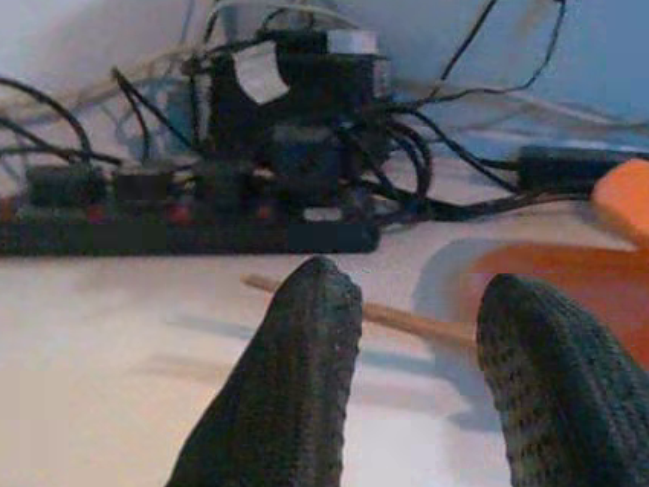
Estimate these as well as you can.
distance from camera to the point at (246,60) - 53.9 centimeters.
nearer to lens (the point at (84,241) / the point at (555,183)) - The point at (84,241).
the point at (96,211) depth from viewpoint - 40.0 centimeters.
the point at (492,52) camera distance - 57.9 centimeters.
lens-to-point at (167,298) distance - 35.1 centimeters.
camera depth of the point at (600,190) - 31.3 centimeters.
